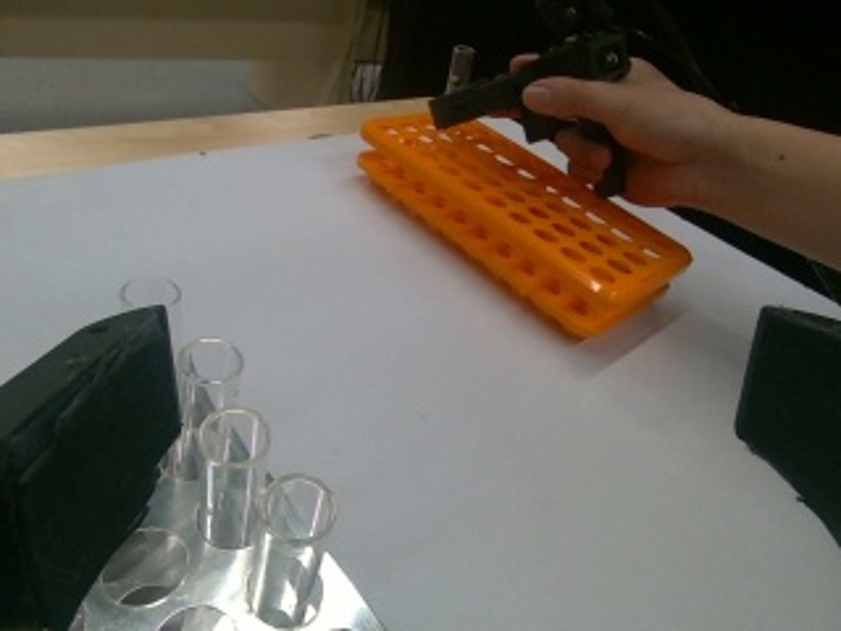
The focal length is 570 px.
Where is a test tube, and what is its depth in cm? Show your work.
Pixel: (235, 427)
Edges: (201, 478), (264, 478)
Size in the image = 264 - 201 = 63 px
Real size: about 1.7 cm
Depth = focal length * real size / size in the image = 570 * 1.7 / 63 = 15.4 cm
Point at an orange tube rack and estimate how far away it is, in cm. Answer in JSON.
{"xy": [576, 256], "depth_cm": 36.5}
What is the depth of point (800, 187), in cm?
33.5
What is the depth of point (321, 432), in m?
0.27
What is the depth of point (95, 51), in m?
1.39
